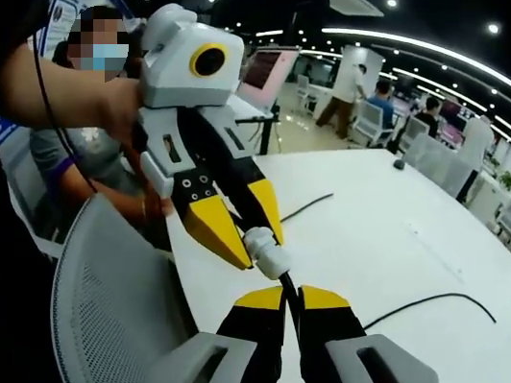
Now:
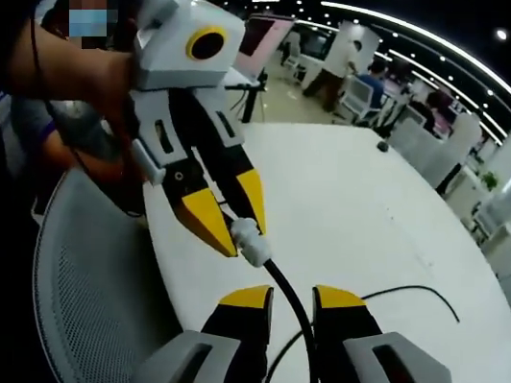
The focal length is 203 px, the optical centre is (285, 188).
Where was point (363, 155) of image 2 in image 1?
[379, 173]
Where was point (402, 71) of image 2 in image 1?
[408, 87]
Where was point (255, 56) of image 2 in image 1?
[266, 88]
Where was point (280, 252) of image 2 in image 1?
[306, 273]
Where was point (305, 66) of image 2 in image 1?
[315, 96]
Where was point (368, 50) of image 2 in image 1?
[373, 72]
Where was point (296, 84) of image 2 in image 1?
[308, 115]
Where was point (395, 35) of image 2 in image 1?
[396, 52]
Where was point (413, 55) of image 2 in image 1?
[416, 69]
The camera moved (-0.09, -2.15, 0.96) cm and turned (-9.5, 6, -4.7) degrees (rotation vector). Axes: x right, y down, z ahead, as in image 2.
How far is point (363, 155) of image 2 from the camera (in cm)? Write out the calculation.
In image 1: (379, 173)
Lens distortion: too large to triangulate
Depth by eye ≈ 82.0 cm
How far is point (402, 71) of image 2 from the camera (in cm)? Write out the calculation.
In image 1: (408, 87)
Lens distortion: too large to triangulate
Depth by eye ≈ 271.2 cm
